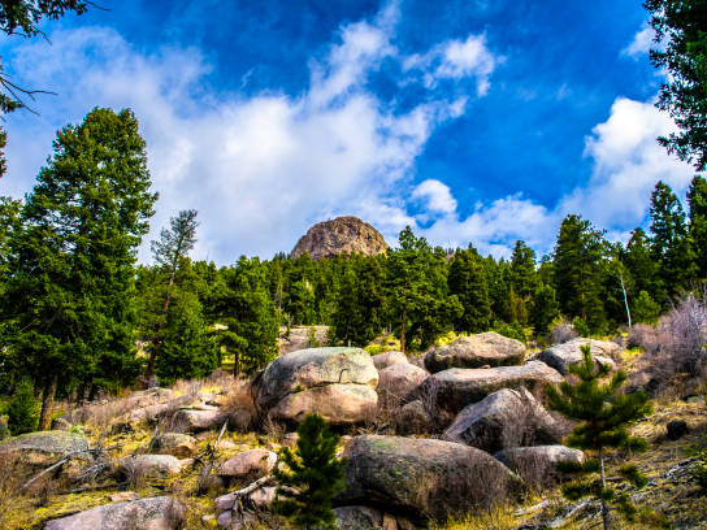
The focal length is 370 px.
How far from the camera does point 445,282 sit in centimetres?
4976

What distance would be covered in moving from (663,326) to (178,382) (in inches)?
1140

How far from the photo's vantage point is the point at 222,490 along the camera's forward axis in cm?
806

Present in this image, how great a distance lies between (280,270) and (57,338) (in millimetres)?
57746

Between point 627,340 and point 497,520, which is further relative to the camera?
point 627,340

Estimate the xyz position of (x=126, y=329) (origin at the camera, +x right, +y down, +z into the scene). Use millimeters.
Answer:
(-14029, 3979, 22236)

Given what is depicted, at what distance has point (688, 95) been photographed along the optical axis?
33.3 feet

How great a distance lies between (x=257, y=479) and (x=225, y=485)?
3.71ft

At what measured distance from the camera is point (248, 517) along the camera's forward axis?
21.0 ft

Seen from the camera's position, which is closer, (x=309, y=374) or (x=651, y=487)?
(x=651, y=487)

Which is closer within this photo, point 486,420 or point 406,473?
point 406,473

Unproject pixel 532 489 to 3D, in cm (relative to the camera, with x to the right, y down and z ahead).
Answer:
(319, 402, 661)

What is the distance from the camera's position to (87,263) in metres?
14.4

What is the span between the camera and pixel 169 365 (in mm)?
25123

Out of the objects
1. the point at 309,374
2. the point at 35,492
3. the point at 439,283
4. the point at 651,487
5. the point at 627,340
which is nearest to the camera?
the point at 651,487

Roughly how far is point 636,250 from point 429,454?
159 feet

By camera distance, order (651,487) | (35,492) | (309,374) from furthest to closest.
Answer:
(309,374) > (35,492) > (651,487)

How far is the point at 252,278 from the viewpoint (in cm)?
2887

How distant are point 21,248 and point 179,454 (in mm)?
10552

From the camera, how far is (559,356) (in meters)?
16.8

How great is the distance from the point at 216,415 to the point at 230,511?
725cm

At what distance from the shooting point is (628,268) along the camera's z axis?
4466 cm

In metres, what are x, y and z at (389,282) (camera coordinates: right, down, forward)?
(3.14, 1.57, 32.55)
